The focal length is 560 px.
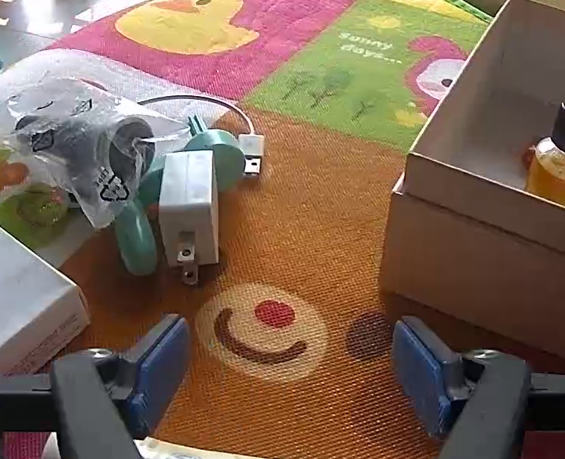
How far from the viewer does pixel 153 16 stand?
1.365ft

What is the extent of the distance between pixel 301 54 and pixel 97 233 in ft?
0.653

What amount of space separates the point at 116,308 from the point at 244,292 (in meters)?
0.053

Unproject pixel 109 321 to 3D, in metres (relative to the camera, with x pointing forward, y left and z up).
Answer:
(0.215, 0.068, -0.037)

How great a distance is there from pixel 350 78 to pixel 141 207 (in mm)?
184

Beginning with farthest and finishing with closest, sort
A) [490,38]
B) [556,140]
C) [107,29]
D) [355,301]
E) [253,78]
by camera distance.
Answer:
[107,29]
[253,78]
[490,38]
[355,301]
[556,140]

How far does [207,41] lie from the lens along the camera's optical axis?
1.273 feet

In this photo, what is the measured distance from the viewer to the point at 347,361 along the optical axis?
0.665 feet

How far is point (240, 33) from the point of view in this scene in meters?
0.400

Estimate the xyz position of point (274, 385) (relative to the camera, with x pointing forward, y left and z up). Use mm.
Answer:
(196, 3, -55)

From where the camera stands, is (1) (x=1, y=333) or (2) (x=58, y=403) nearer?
(2) (x=58, y=403)

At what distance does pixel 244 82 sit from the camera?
13.63 inches

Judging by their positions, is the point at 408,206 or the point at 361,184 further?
the point at 361,184

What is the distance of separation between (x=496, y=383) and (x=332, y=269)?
0.151 m

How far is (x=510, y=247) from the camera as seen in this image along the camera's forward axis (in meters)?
0.177

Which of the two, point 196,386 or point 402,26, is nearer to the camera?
point 196,386

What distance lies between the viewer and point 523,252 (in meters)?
0.175

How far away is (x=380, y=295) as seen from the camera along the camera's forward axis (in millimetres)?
224

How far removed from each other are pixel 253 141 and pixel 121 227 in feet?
0.315

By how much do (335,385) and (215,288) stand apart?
6.4 centimetres

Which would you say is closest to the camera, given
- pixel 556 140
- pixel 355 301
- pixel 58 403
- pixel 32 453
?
pixel 58 403

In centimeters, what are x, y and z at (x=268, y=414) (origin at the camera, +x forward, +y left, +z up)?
(18.7, 0.5, -6.4)

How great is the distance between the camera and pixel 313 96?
334 mm
